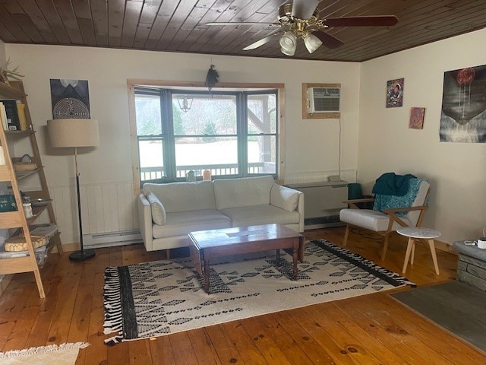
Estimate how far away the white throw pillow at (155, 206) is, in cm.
365.6
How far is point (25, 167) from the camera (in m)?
3.445
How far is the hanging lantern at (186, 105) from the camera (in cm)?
477.3
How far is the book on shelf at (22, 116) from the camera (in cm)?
351.4
